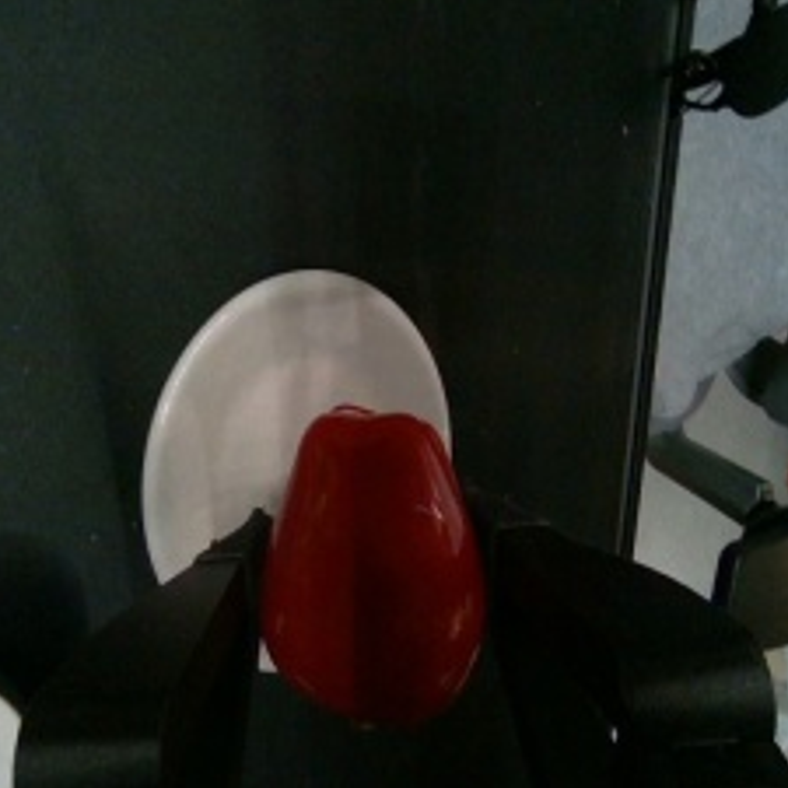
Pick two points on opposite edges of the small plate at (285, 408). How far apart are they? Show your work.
Physical size ≈ 9.4 cm
Edge pixels: (146, 462), (419, 336)
Size in pixels = √((419 - 146)² + (462 - 336)²) = 301 px
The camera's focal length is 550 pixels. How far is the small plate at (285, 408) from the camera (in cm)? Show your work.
Depth = focal length × physical size / size in pixels = 550 × 9.4 / 301 = 17.2 cm
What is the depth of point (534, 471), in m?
0.245
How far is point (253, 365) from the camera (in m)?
0.170
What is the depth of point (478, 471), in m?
0.232
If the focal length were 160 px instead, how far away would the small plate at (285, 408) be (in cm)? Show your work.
Depth = focal length × physical size / size in pixels = 160 × 9.4 / 301 = 5.0 cm
